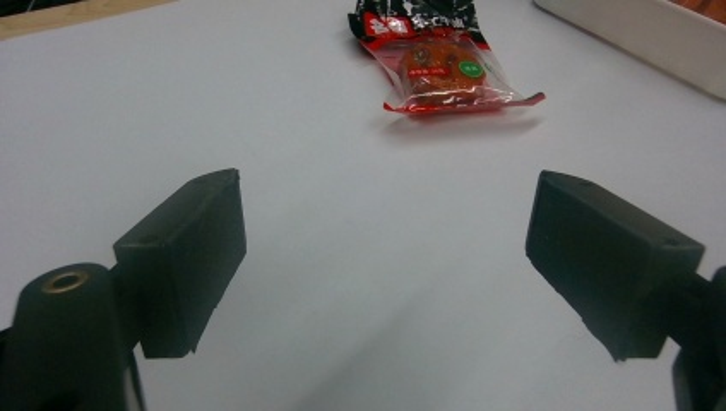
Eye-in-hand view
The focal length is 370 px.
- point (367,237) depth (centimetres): 19.3
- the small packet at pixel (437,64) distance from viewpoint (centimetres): 25.9
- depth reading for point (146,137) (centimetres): 21.8
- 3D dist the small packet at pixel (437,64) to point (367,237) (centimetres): 14.1
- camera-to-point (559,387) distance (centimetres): 15.8
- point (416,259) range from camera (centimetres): 18.8
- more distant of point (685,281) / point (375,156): point (375,156)
